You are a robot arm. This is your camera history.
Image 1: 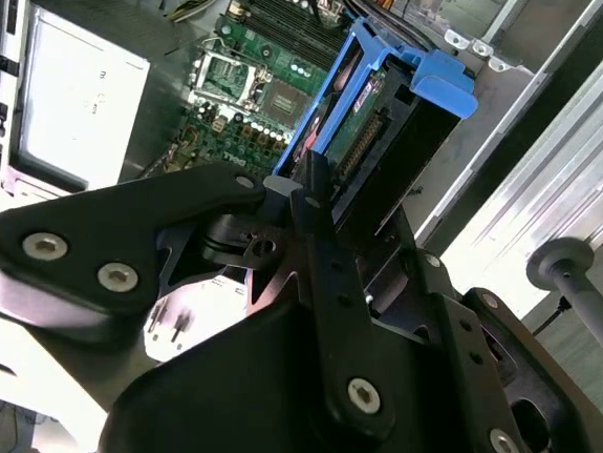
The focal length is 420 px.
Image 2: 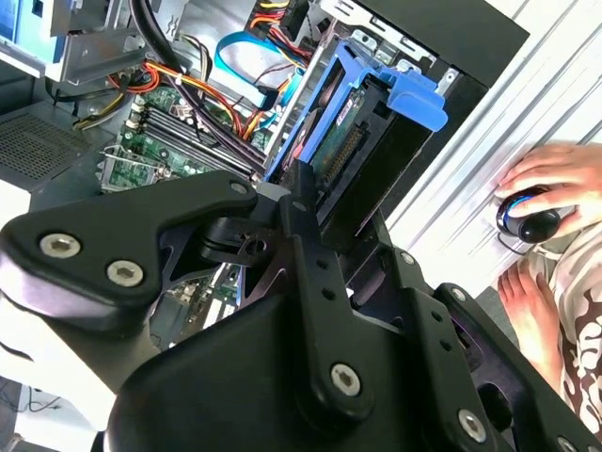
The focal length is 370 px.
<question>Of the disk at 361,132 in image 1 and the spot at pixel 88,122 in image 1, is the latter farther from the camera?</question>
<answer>Yes.</answer>
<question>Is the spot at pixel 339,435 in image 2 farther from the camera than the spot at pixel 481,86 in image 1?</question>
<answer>No.</answer>
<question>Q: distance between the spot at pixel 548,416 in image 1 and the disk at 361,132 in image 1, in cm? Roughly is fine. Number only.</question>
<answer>9</answer>
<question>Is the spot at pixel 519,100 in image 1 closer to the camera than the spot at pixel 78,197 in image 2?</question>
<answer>Yes.</answer>
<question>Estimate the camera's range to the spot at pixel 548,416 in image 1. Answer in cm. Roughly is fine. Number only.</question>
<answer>9</answer>
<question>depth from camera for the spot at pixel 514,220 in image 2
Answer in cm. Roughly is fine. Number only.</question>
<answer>43</answer>
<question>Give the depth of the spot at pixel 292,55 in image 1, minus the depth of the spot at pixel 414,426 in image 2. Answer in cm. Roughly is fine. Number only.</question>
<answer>34</answer>
